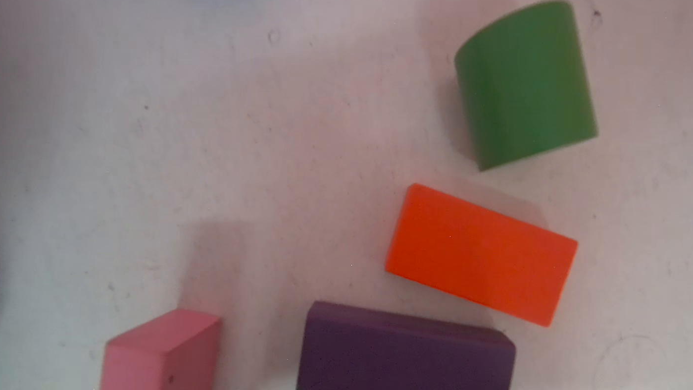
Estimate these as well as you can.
1. Is the list [the green cylinder at [525, 81], the purple bar at [401, 375]] already sorted by image x from smallest to largest, with x growing rightward?
no
2. To push the green cylinder at [525, 81] off the farther of the photo's left and right edges, which side of it do I poke, right or left?
right
3. To remove the orange block at [479, 251] from the shot by discarding one half, left or right, which half goes?
right
